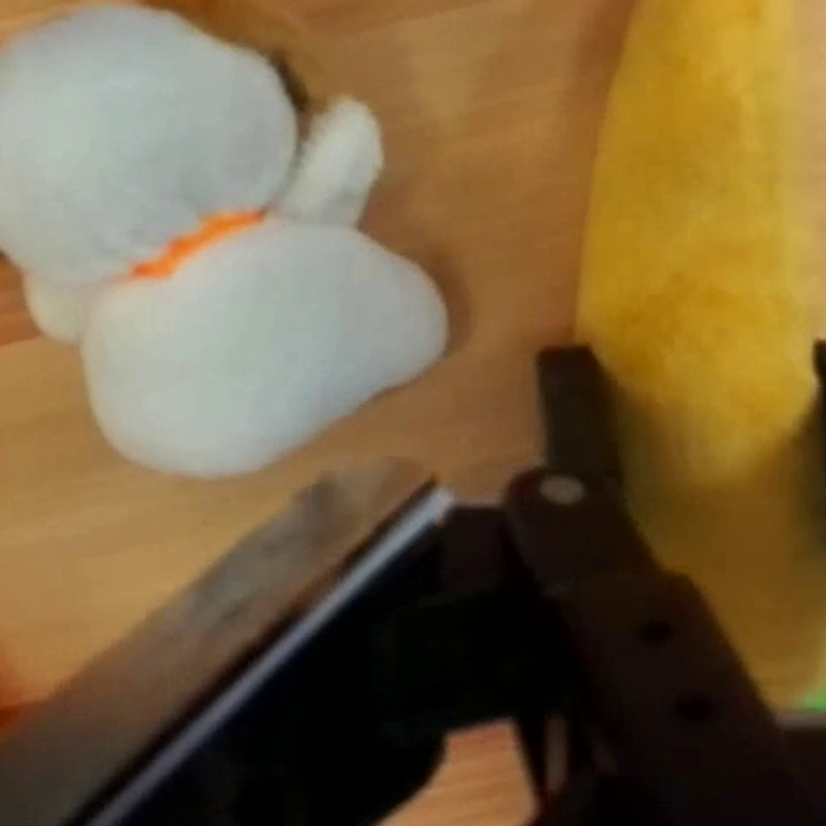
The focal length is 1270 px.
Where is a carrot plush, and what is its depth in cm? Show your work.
Position in the image: (703, 150)
Edge pixels: (587, 345), (816, 302)
Apparent span = √((816 - 587)² + (345 - 302)²) = 233 px
Actual span ≈ 3.0 cm
Distance from the camera = focal length × actual span / apparent span = 1270 × 3.0 / 233 = 16.4 cm
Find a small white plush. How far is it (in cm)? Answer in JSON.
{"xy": [245, 332], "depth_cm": 15.3}
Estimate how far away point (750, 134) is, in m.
0.153
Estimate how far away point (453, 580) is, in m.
0.127
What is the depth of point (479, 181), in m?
0.187
